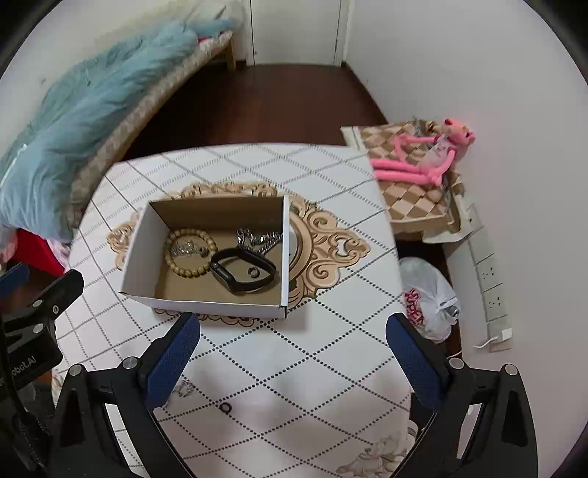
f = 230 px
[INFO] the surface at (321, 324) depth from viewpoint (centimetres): 24.8
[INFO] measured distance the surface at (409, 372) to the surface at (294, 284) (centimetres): 19.8
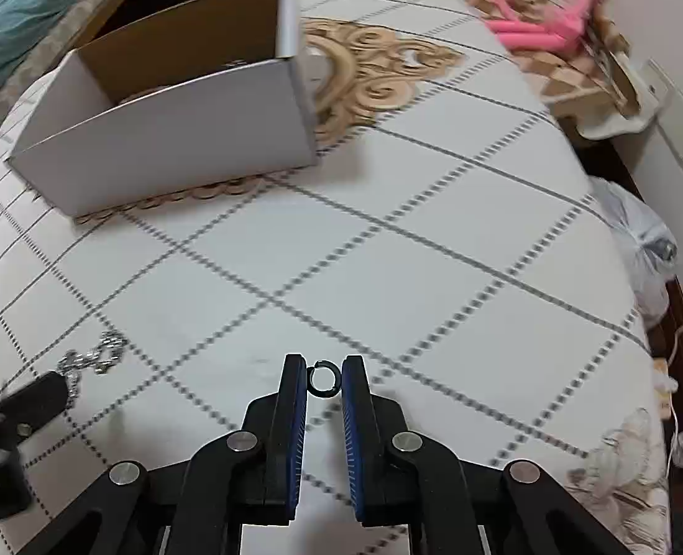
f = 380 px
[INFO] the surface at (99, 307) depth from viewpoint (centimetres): 18.2
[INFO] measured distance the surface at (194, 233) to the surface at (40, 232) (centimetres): 14.3
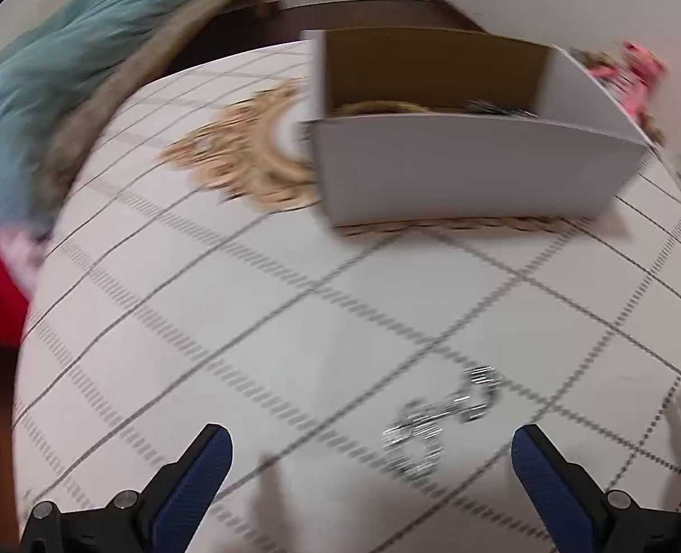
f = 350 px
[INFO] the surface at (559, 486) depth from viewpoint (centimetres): 6.2
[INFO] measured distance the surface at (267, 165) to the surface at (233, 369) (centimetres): 13.5
